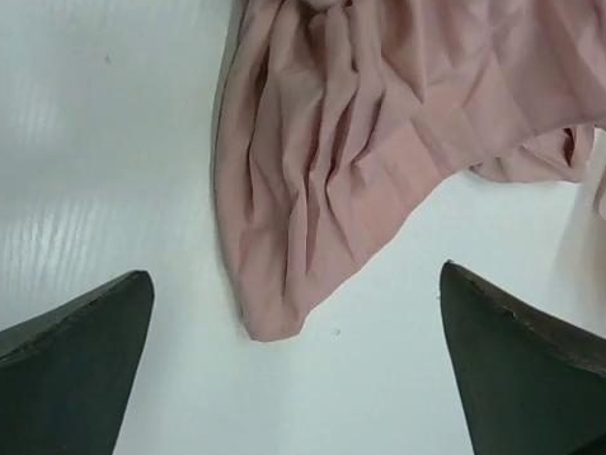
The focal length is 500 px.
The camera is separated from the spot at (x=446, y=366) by 37.5 cm.
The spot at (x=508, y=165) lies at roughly 33.8 cm from the camera.
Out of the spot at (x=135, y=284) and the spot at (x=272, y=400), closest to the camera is the spot at (x=135, y=284).
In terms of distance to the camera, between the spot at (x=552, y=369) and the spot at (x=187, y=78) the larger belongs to the spot at (x=187, y=78).
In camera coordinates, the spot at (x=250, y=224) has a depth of 24.0 cm.
